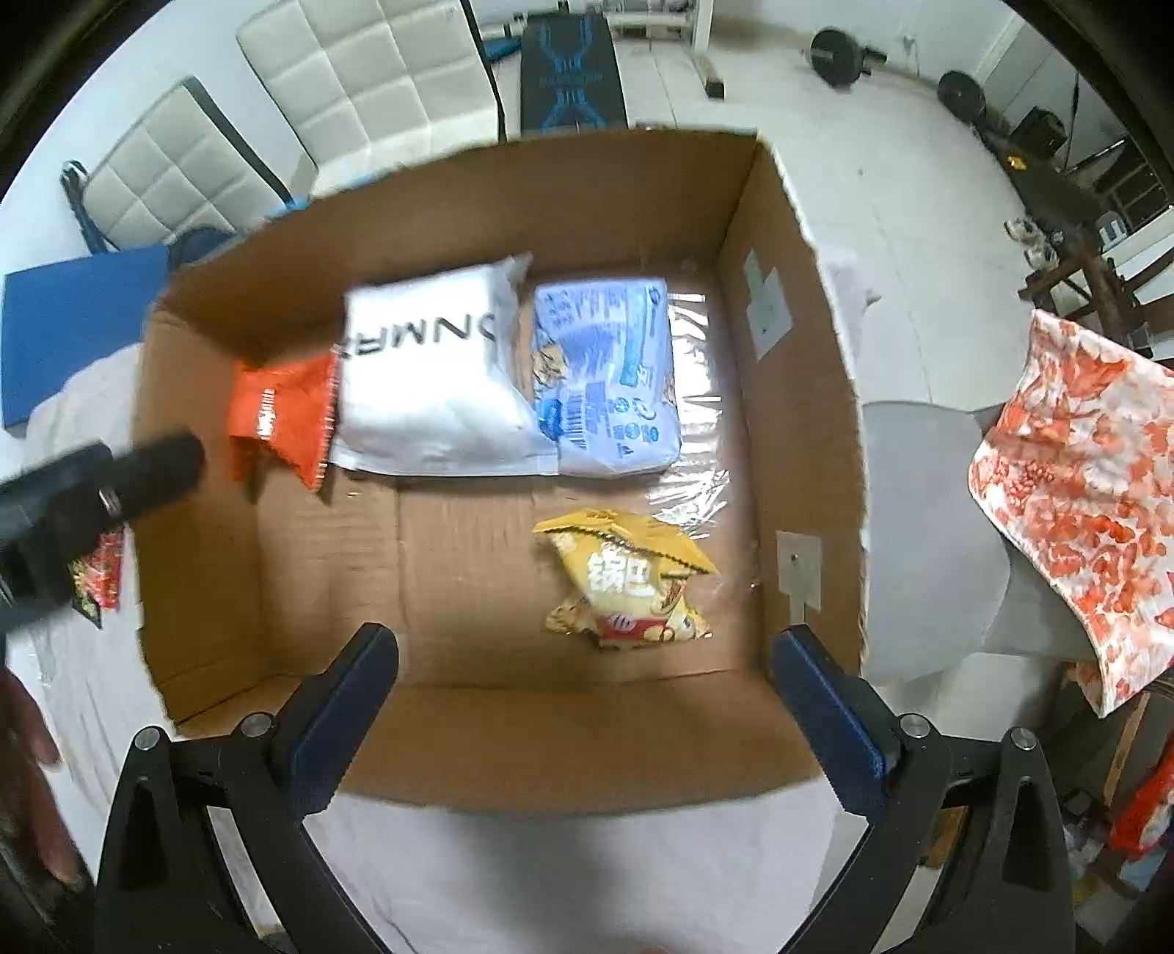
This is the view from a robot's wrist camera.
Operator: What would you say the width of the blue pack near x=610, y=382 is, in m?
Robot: 0.070 m.
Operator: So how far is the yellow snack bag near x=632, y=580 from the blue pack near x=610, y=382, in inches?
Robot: 3.3 in.
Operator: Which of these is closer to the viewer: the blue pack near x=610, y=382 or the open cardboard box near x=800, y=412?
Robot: The open cardboard box.
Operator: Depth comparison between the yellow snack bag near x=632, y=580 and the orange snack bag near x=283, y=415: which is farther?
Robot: The orange snack bag.
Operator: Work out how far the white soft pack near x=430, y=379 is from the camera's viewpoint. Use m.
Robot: 0.186 m.
